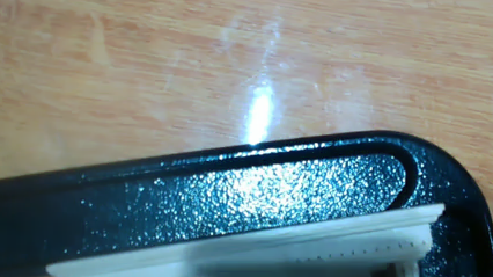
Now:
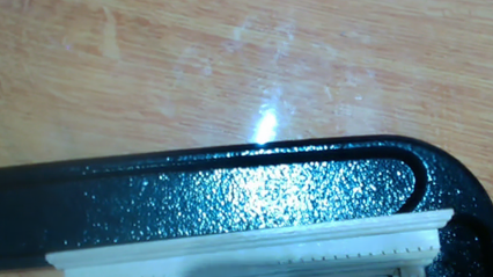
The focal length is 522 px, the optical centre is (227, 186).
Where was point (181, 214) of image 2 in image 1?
[177, 218]
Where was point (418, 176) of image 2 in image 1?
[408, 170]
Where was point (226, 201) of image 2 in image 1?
[221, 202]
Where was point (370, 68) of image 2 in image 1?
[359, 64]
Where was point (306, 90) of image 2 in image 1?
[295, 89]
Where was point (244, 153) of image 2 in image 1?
[237, 155]
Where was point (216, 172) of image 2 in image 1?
[210, 174]
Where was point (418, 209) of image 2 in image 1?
[409, 203]
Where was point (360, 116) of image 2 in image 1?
[350, 112]
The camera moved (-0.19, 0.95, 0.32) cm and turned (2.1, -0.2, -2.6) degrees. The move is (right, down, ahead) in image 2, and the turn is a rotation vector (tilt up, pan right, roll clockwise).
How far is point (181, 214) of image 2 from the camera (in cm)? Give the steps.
In image 1: (177, 218)
Lens distortion: small
Corrected for the turn = (177, 218) rotated by (-2.1, 0.2, 2.6) degrees = (177, 235)
Parallax in y = 235 - 214 = 21 px
Pixels from centre = 235 - 186 = 49 px
Depth = (focal length * move down - pixels from centre * move ahead) / parallax = (522 * 0.95 - 49 * 0.32) / 21 = (495.9 - 15.68) / 21 = 480.22 / 21 = 22.9 cm
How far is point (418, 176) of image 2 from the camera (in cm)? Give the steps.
In image 1: (408, 170)
Lens distortion: small
Corrected for the turn = (408, 170) rotated by (-2.1, 0.2, 2.6) degrees = (410, 197)
Parallax in y = 197 - 176 = 21 px
Pixels from centre = 197 - 186 = 11 px
Depth = (focal length * move down - pixels from centre * move ahead) / parallax = (522 * 0.95 - 11 * 0.32) / 21 = (495.9 - 3.52) / 21 = 492.38 / 21 = 23.4 cm
